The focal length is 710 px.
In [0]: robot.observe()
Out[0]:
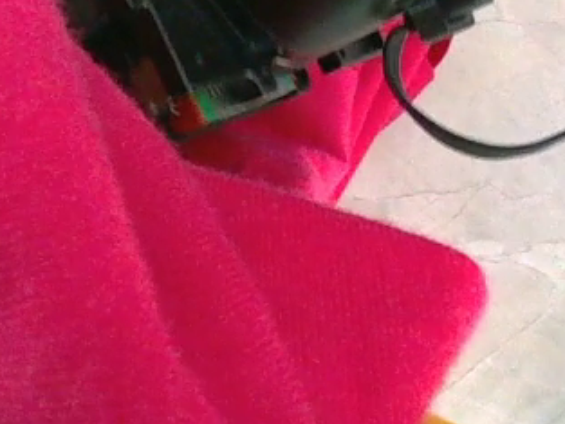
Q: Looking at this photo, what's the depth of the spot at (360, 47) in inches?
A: 6.8
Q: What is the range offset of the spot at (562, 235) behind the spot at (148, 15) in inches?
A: 8.8
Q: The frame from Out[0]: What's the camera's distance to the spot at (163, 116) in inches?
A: 5.3
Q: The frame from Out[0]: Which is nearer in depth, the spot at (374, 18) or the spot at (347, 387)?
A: spot at (347, 387)
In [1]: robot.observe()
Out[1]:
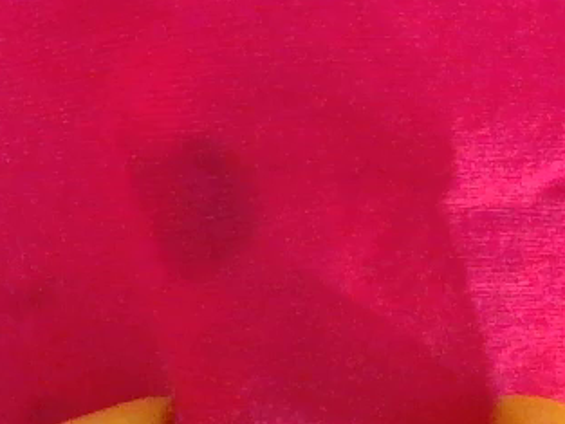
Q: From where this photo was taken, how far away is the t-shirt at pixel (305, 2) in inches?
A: 3.8
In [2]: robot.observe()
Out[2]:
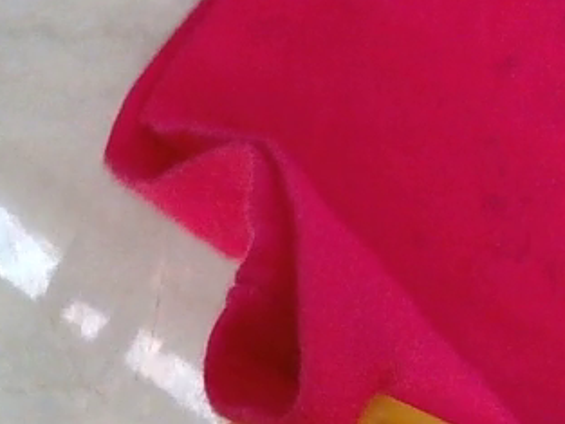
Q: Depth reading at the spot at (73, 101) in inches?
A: 7.3
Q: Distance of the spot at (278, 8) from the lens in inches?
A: 7.0
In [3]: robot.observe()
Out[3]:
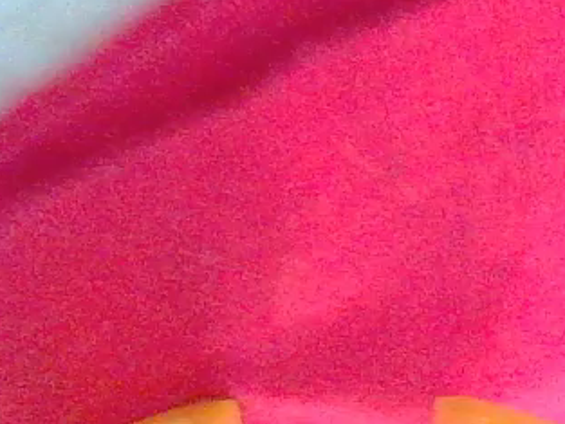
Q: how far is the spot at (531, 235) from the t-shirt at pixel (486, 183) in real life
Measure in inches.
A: 0.4
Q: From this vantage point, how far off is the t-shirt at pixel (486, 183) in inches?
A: 3.3
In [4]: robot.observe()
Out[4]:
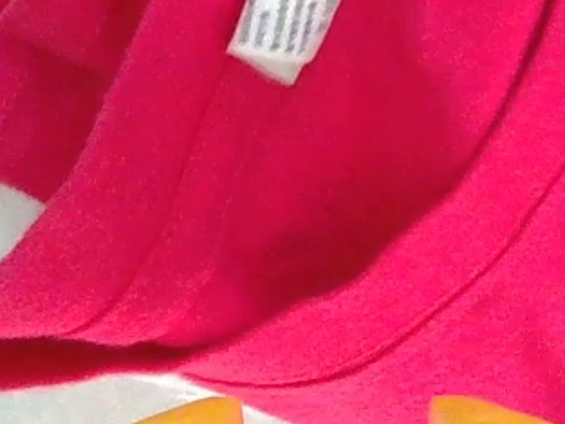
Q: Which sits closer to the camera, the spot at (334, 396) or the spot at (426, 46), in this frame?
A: spot at (426, 46)
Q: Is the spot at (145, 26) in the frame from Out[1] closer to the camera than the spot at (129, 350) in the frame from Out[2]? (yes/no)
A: Yes
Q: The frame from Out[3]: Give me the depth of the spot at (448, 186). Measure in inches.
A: 3.3
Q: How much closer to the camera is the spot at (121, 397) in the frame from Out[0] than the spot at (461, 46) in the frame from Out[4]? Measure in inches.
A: 2.4
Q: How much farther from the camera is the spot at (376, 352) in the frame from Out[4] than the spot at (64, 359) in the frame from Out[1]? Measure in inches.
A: 1.4
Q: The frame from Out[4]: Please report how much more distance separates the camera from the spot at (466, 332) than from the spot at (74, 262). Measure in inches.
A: 0.9
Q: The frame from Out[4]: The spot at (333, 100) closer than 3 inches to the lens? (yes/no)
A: No
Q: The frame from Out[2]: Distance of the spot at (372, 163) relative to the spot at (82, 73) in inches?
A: 3.1
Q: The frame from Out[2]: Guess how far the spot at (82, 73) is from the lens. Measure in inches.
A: 7.2
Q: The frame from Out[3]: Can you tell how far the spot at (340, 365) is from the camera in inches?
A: 3.7
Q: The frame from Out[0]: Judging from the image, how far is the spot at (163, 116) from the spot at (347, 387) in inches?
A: 3.1
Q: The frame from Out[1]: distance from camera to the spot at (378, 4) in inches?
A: 3.8
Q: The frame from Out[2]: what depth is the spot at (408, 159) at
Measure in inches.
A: 7.5
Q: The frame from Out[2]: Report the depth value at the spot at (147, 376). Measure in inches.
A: 8.3
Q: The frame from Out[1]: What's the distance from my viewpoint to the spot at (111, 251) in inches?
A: 4.1
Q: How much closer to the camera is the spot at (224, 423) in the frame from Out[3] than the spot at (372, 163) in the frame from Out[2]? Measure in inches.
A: 4.2
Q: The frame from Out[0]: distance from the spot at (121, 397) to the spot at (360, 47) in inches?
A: 5.1
